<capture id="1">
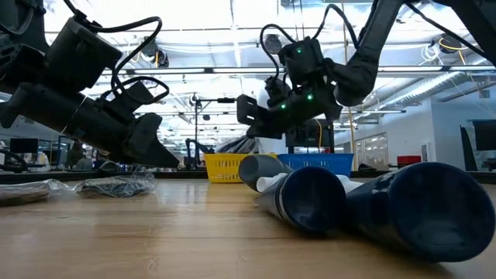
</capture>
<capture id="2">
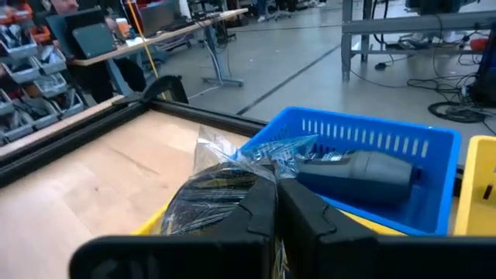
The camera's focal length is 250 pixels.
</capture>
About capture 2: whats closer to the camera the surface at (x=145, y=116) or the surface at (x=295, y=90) the surface at (x=145, y=116)
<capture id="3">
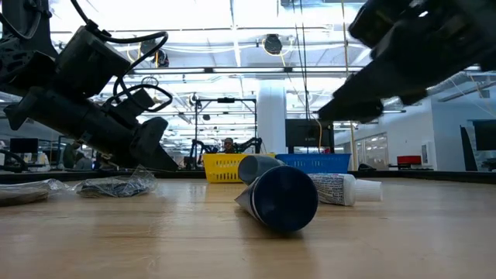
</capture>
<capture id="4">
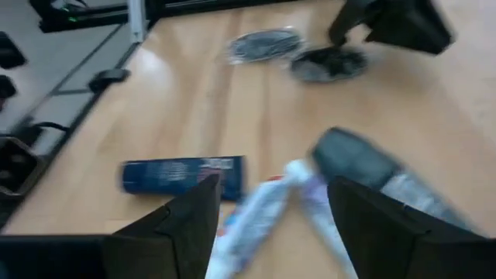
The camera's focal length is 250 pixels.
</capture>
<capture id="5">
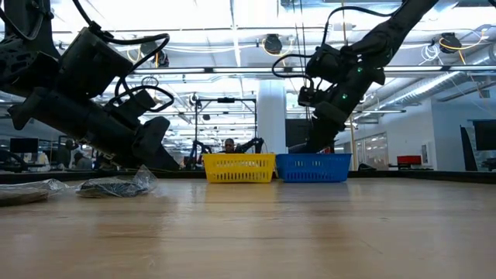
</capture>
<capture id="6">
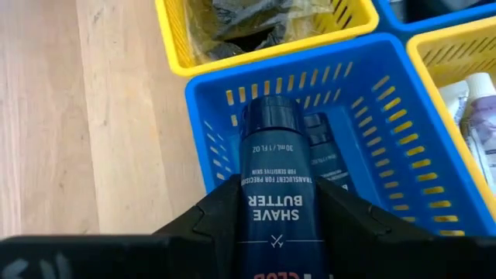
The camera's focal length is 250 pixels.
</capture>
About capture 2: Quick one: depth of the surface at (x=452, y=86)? 180.2 centimetres
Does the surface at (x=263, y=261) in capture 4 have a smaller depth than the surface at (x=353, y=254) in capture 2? no
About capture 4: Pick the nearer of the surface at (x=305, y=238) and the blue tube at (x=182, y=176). the surface at (x=305, y=238)
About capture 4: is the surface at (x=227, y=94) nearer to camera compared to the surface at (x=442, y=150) no
